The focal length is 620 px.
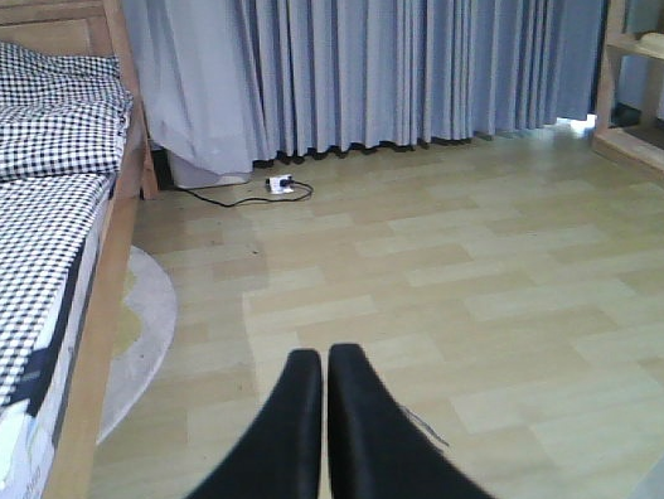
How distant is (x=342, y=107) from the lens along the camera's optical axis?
2.79 meters

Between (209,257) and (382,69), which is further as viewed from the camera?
(382,69)

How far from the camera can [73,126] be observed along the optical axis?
1.59m

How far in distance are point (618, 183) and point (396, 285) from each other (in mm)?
1169

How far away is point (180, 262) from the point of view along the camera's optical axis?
208.6 cm

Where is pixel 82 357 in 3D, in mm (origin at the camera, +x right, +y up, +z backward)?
(-416, -180, -1045)

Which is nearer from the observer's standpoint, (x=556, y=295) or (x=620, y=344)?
(x=620, y=344)

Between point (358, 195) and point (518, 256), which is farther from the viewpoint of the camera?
point (358, 195)

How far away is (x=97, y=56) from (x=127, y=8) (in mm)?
424

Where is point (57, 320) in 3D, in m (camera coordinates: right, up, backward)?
(-0.430, -0.111, -0.979)

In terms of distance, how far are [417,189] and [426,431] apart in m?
1.34

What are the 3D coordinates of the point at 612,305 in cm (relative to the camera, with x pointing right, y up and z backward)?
(77.9, -15.5, -176.2)

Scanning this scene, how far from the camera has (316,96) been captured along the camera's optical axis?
108.06 inches

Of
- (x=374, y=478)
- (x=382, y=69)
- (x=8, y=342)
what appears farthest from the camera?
(x=382, y=69)

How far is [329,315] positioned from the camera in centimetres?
177.5

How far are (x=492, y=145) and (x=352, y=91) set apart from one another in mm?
722

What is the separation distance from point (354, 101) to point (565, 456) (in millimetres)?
1917

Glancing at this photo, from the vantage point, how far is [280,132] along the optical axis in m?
2.81

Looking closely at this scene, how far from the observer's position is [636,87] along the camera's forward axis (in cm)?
286.7

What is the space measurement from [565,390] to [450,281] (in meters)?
0.52

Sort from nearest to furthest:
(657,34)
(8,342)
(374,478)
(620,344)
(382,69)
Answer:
(374,478), (8,342), (620,344), (657,34), (382,69)

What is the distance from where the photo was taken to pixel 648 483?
0.47 metres

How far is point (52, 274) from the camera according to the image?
42.58 inches
